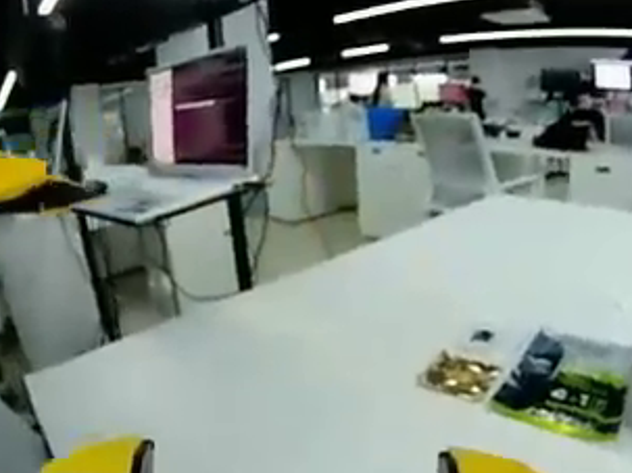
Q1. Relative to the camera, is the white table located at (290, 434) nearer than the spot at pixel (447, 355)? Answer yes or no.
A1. Yes

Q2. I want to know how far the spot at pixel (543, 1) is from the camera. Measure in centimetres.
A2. 466.5 centimetres

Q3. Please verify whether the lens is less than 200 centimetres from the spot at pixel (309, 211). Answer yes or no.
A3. No

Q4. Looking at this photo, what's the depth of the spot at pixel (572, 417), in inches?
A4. 11.3 inches

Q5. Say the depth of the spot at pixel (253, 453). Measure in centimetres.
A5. 30.3 centimetres

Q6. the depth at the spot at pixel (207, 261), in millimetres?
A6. 2112 millimetres

